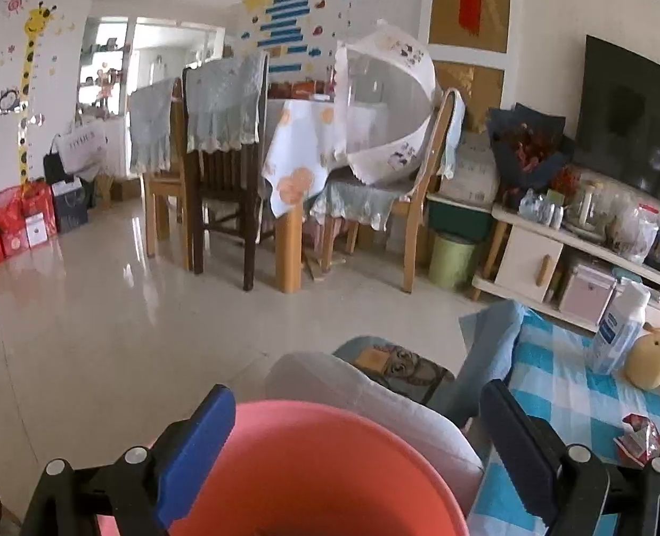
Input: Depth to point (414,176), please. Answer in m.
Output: 1.287 metres
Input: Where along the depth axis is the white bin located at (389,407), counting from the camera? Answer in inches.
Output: 10.3 inches
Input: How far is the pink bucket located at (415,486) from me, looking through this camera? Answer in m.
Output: 0.166 metres
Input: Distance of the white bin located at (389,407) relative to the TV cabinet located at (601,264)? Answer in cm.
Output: 138.9 centimetres
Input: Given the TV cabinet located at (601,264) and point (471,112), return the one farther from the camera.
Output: point (471,112)
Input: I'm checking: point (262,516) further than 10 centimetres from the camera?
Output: yes
